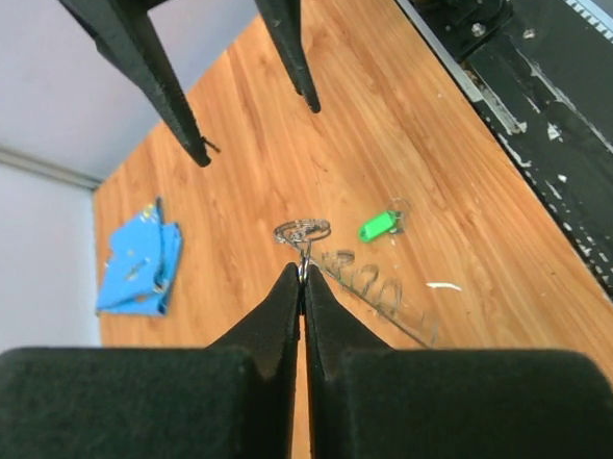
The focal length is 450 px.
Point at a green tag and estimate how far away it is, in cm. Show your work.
Position in the image: (380, 225)
Endpoints: (359, 235), (397, 216)
Size in the image = √((397 - 359)² + (235 - 216)²) = 42 px
Physical size ≈ 4.7 cm
Depth = focal length · physical size / size in the image = 450 · 4.7 / 42 = 50.4 cm
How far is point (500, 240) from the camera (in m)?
0.40
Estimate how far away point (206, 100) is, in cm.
77.1
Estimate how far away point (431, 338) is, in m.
0.41
